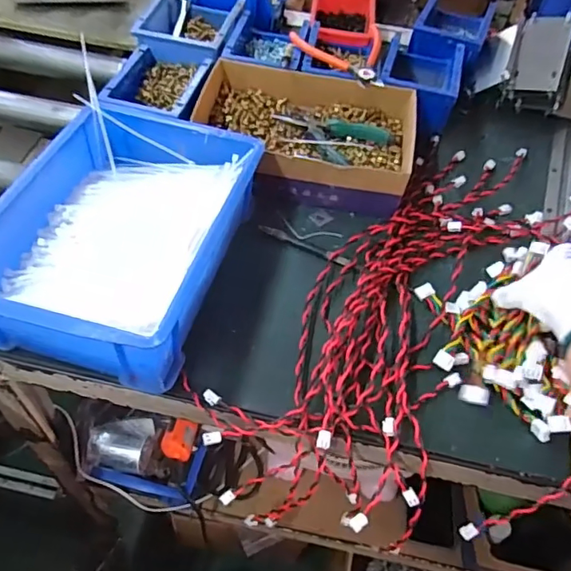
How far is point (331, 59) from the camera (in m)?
0.673
